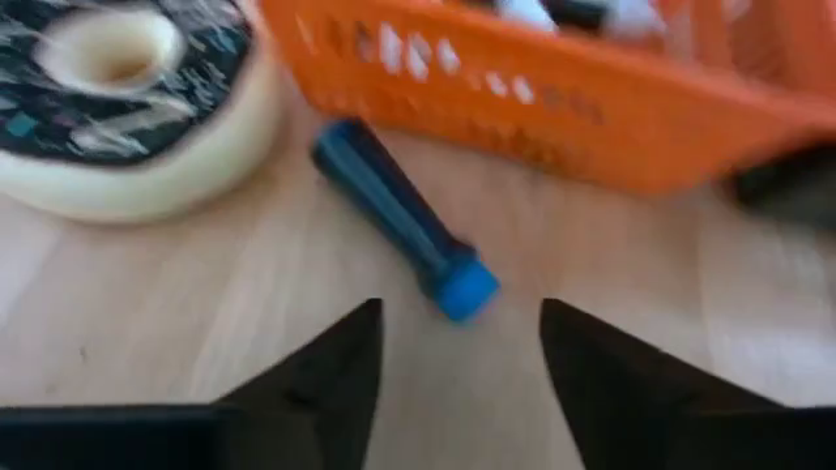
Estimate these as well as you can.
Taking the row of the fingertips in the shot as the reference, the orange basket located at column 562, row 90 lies above it.
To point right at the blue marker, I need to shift 1 cm left and 2 cm up.
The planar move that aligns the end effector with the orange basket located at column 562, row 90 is 2 cm right and 5 cm up.
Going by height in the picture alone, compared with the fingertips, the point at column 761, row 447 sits lower.
